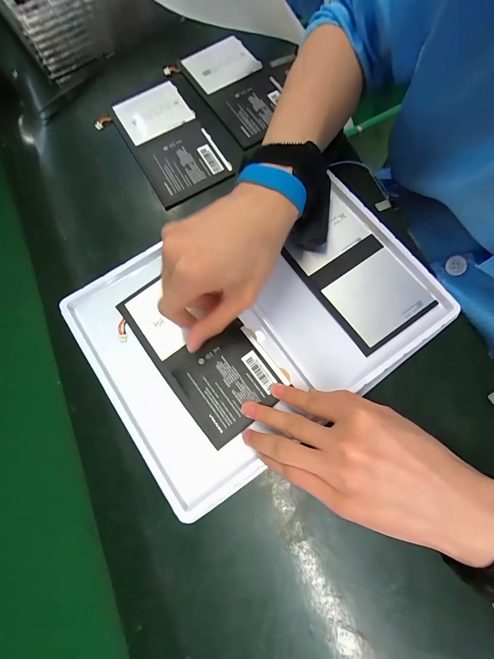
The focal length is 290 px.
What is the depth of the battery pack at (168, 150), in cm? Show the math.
Opposite edges: (146, 89), (206, 190)
Physical span ≈ 13.9 cm
Span in the image = √((206 − 146)² + (190 − 89)²) = 117 px
Distance from the camera = focal length × physical span / span in the image = 290 × 13.9 / 117 = 34.5 cm
